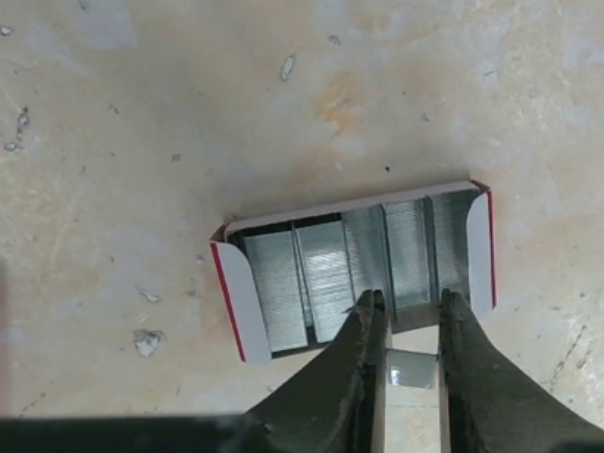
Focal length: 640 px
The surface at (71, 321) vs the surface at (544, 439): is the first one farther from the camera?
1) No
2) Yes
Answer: 2
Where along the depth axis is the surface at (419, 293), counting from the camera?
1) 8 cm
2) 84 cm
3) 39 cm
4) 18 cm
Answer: 4
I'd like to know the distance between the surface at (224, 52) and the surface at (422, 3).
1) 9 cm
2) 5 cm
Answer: 2
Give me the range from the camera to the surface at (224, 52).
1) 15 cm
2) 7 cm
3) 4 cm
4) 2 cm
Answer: 1
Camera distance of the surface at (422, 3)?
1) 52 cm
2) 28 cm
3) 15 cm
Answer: 3
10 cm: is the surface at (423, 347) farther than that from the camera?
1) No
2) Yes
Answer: 2
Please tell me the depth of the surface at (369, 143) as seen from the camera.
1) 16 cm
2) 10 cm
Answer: 1
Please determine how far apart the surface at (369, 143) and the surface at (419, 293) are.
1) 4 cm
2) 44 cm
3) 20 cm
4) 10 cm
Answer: 1
